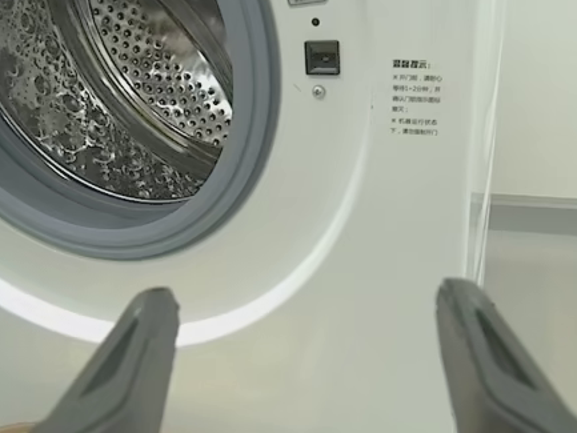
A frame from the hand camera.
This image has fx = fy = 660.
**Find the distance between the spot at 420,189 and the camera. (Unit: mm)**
409 mm

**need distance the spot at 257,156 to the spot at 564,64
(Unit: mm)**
665 mm

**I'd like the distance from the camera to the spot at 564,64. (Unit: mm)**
938 mm

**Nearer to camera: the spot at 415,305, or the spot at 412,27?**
The spot at 412,27

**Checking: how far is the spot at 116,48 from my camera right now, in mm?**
802 mm

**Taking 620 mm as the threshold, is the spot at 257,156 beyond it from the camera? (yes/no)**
No

